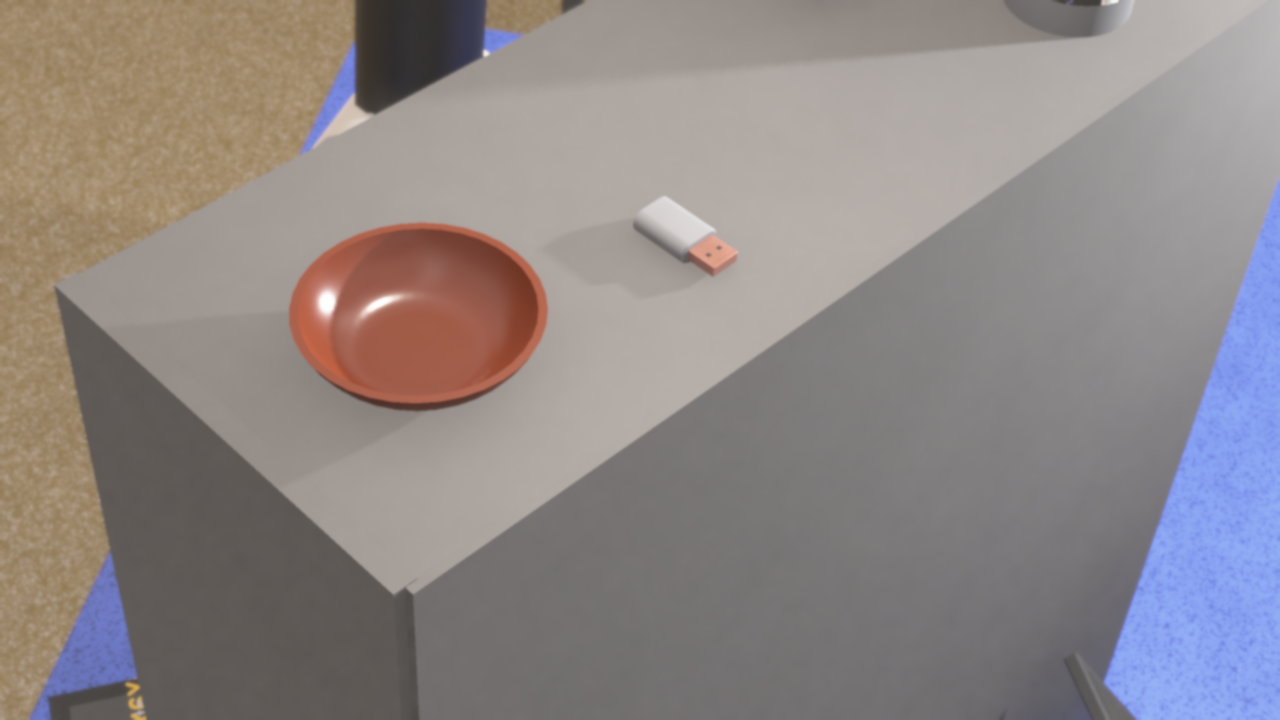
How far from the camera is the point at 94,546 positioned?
2496 millimetres

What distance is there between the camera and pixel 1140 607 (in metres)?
1.355

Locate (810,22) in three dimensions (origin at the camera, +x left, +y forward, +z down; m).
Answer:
(-0.067, 0.819, -0.132)

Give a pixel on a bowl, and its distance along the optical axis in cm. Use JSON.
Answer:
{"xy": [418, 315], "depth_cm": 69.0}

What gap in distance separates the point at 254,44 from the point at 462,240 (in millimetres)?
2584

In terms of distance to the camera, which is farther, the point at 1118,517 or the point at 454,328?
the point at 1118,517

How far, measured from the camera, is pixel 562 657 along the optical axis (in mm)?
709

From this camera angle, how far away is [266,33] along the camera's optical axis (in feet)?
10.517

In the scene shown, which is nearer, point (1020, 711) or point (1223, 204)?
point (1223, 204)

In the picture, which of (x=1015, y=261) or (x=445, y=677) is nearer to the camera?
(x=445, y=677)

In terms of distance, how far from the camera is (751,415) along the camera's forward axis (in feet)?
2.335

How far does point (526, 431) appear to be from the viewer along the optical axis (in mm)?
662

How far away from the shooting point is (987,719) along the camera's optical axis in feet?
3.684

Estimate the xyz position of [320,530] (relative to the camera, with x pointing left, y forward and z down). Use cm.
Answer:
(9.6, 63.1, 5.1)

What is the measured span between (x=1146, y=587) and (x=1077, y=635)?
22.5cm

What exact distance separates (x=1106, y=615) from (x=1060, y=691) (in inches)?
2.13

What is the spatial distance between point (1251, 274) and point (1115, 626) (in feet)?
1.551

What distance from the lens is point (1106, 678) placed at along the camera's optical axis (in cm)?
131.4
